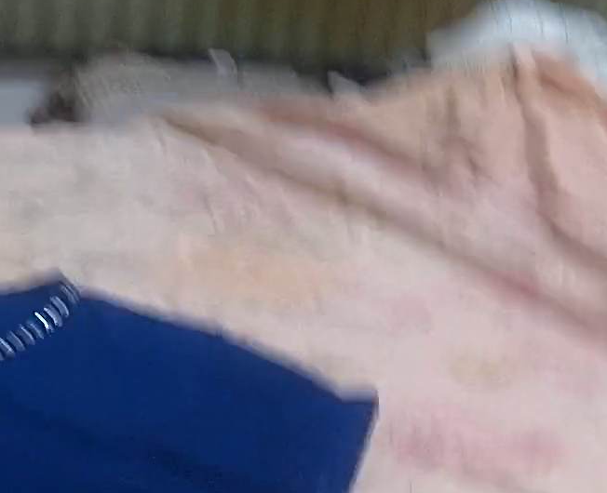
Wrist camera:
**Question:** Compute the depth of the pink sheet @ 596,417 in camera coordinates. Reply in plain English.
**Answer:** The range from the camera to the pink sheet @ 596,417 is 328 mm.

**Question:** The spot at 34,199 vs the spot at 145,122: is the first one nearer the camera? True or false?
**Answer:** true

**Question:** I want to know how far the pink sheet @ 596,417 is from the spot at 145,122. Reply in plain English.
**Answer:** The Euclidean distance from the pink sheet @ 596,417 to the spot at 145,122 measures 594 mm.

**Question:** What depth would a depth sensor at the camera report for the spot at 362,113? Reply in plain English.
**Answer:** Along the camera's viewing axis, the spot at 362,113 is 753 mm out.

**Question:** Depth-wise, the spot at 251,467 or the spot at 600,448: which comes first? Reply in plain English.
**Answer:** For the spot at 251,467 versus the spot at 600,448, closer to the camera is the spot at 251,467.

